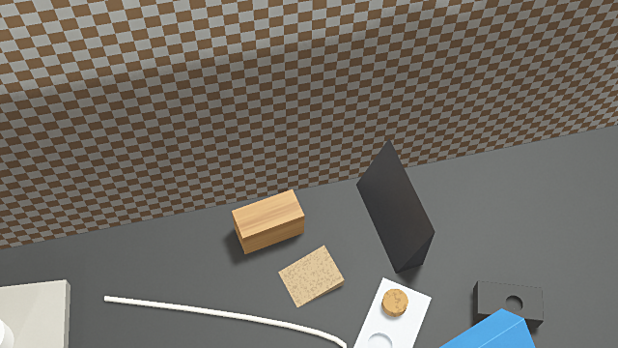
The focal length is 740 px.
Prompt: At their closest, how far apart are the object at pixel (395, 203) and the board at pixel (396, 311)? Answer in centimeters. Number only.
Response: 1.4

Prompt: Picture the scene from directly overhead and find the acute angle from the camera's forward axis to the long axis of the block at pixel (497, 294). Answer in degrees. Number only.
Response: 85

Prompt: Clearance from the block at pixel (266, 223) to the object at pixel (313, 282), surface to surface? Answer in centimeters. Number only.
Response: 2.7

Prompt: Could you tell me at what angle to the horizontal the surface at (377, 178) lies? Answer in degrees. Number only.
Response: 69

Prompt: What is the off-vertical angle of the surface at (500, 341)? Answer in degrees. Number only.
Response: 52

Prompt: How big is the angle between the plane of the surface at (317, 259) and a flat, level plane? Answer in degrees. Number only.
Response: 14

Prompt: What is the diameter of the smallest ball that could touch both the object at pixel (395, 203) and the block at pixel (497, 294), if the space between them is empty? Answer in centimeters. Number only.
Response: 5.4

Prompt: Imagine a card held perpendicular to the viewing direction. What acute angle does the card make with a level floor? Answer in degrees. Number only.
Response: 30

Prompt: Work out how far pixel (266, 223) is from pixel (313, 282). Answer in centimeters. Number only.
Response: 7.5

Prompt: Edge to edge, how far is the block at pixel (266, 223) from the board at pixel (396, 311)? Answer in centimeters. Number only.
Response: 9.5

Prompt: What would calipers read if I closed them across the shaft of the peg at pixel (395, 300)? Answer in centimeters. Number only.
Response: 2.5

